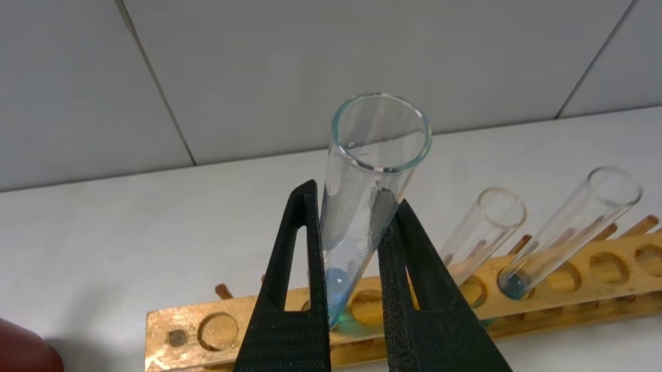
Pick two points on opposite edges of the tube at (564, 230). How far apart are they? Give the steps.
True span ≈ 1.8 cm
Edges: (552, 215), (579, 248)
Apparent span = √((579 - 552)² + (248 - 215)²) = 43 px
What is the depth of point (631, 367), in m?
0.284
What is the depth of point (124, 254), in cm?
34.8
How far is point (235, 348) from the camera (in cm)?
21.1
